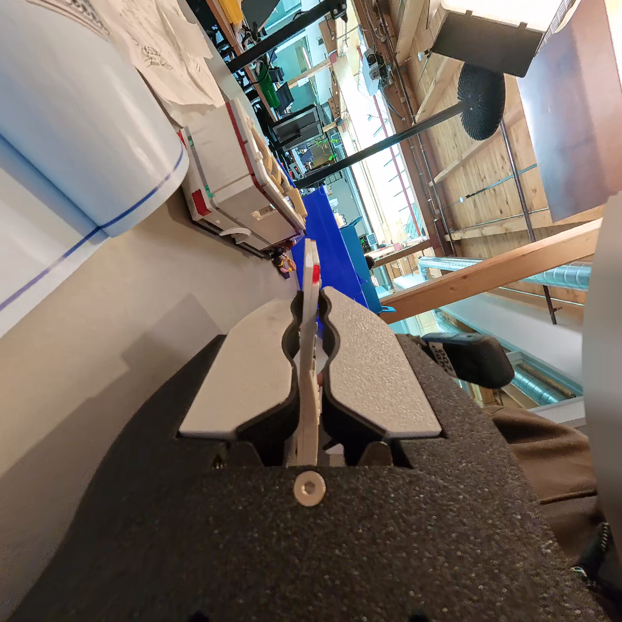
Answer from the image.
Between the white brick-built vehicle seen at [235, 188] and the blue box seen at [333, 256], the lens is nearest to the white brick-built vehicle.
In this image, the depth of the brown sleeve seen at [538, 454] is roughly 0.329 m.
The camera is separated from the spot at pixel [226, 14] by 1.678 m.
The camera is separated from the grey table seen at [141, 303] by 0.128 m.
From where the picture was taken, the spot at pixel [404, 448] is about 0.060 m away.
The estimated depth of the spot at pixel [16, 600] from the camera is 0.062 m.
